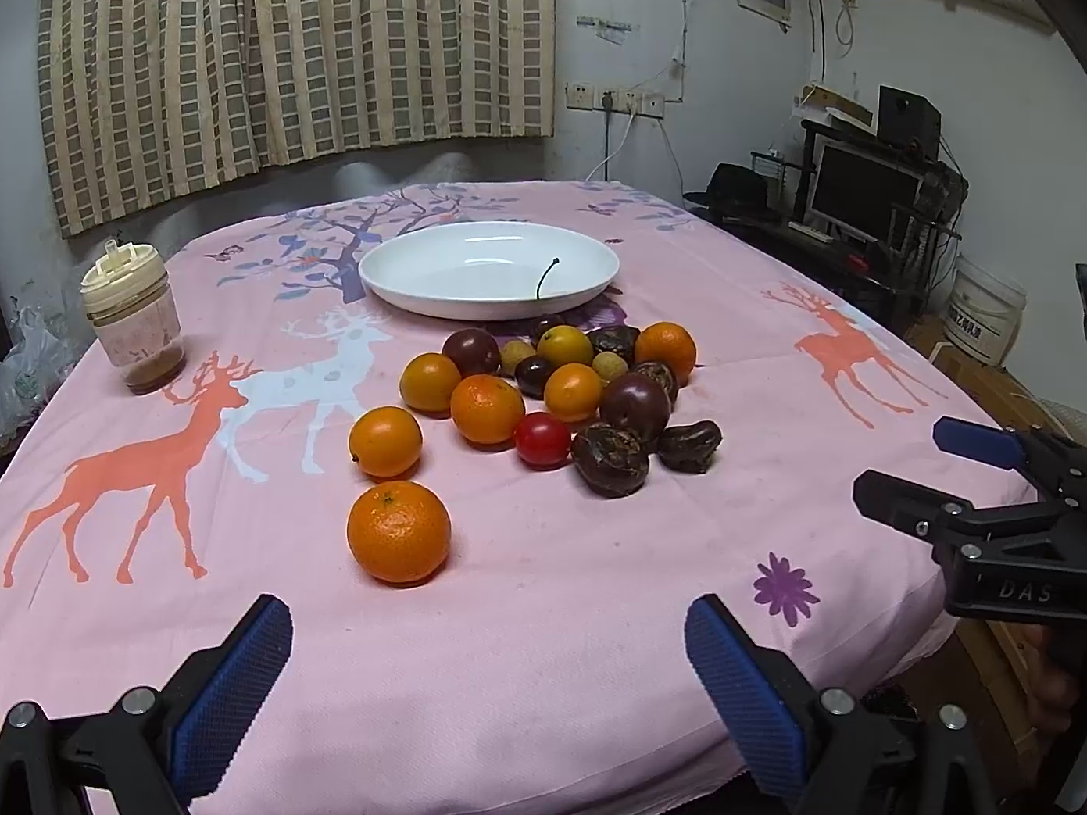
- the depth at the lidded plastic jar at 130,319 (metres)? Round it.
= 0.30
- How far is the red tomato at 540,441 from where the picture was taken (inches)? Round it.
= 10
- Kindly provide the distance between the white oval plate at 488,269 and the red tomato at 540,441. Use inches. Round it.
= 12
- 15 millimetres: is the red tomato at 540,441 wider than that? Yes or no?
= Yes.
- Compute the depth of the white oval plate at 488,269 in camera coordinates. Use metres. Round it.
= 0.49
